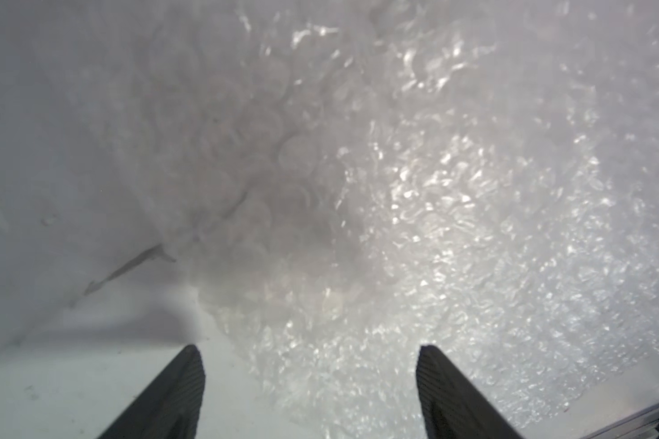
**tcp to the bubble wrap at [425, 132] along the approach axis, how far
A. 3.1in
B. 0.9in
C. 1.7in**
B

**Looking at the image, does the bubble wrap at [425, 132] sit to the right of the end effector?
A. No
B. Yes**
B

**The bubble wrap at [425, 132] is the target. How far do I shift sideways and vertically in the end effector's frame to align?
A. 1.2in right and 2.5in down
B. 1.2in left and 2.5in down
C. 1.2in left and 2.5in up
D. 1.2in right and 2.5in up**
D

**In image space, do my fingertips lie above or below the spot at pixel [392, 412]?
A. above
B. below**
A

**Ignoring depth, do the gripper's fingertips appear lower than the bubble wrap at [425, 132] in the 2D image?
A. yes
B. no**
A

